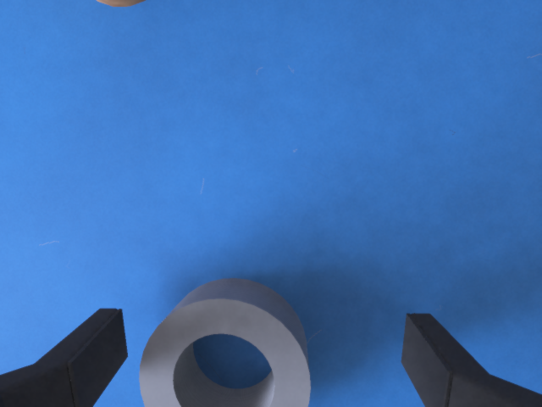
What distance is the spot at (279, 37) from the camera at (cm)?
About 10.0cm from the camera.
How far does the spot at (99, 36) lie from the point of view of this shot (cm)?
Close to 10.4cm.
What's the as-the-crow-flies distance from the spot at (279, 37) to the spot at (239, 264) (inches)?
3.2in or so.
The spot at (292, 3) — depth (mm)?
About 99mm.
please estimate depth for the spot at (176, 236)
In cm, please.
10.8cm from the camera.
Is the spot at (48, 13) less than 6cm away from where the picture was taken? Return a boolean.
False
